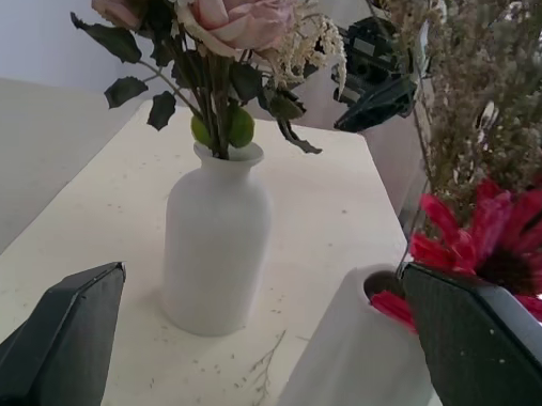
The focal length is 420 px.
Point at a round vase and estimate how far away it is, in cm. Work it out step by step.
Pixel: (218, 215)
Opposite edges: (166, 236), (267, 241)
Span in pixels = √((267 − 166)² + (241 − 236)²) = 101 px
Physical span ≈ 7.0 cm
Distance from the camera = focal length × physical span ÷ span in pixels = 420 × 7.0 ÷ 101 = 29.1 cm
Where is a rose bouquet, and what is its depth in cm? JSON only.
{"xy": [237, 46], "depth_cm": 18.3}
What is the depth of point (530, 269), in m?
0.115
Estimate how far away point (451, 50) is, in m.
0.106
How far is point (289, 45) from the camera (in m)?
0.206
